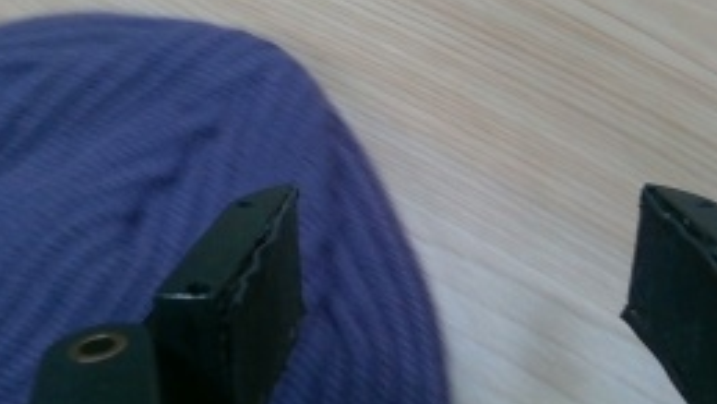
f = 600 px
Distance of the purple knit @ 40,217 from the lens? -> about 15.9 centimetres
Distance of the point at 173,128 from the lens? -> about 16.3 centimetres
Distance of the point at 411,142 from the lens? -> about 16.4 centimetres
Distance of the point at 712,300 from the lens? -> about 7.4 centimetres
